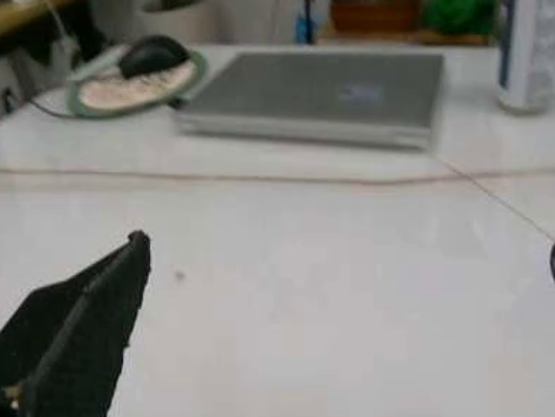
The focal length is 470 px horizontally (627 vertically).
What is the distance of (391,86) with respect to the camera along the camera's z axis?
0.555m

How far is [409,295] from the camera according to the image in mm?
338

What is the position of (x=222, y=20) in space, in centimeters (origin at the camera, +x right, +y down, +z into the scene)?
(-29.4, -76.0, 258.0)

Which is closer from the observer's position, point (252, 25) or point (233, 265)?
point (233, 265)

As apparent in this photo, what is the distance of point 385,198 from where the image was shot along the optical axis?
0.427 metres

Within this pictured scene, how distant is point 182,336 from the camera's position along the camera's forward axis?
0.346m

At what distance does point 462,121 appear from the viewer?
1.662 ft

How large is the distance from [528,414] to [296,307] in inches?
6.44

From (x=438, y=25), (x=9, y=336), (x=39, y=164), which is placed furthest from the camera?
(x=438, y=25)

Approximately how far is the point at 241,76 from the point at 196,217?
9.35 inches

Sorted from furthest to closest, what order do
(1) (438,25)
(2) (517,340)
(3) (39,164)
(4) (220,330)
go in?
(1) (438,25)
(3) (39,164)
(4) (220,330)
(2) (517,340)

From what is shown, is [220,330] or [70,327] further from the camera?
[220,330]

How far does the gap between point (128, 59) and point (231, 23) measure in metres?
1.912

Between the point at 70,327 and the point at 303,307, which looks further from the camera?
the point at 303,307

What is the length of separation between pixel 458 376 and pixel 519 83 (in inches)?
11.95

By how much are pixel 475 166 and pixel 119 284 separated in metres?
0.411

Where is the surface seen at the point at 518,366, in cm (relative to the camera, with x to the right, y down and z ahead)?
(15.3, 7.5, 28.1)

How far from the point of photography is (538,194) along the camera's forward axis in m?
0.400

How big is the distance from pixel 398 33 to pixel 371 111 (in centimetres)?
152.2

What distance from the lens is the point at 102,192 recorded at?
51.4cm

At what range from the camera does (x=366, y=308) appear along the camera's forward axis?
335 millimetres

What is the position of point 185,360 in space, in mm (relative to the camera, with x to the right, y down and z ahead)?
(-65, 81, 329)

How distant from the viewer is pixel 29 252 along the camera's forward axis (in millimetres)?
454
